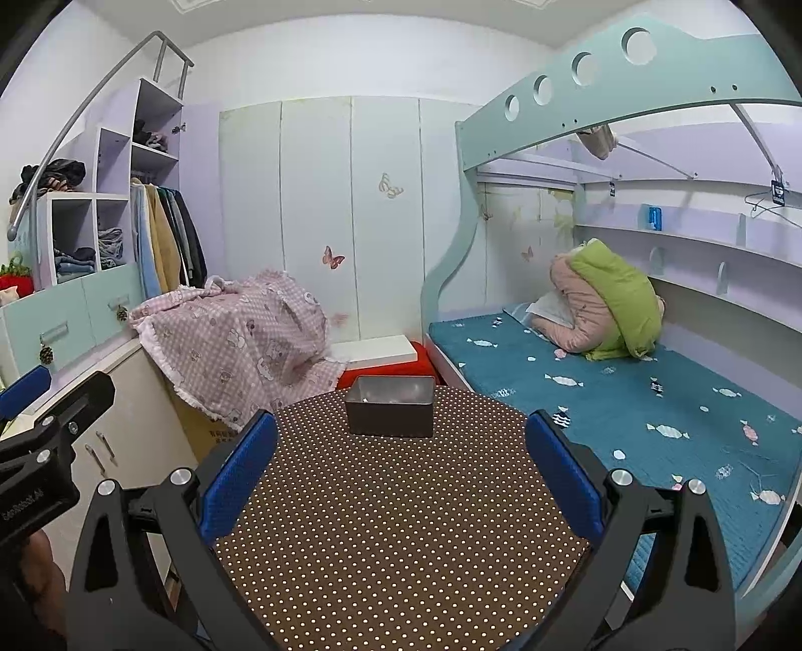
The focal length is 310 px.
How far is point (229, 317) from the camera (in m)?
0.916
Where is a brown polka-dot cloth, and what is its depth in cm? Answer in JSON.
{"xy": [441, 543], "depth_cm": 28.9}
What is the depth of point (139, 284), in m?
0.931
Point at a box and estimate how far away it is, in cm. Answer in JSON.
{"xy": [382, 405], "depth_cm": 47.9}
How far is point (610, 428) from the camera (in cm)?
79.9
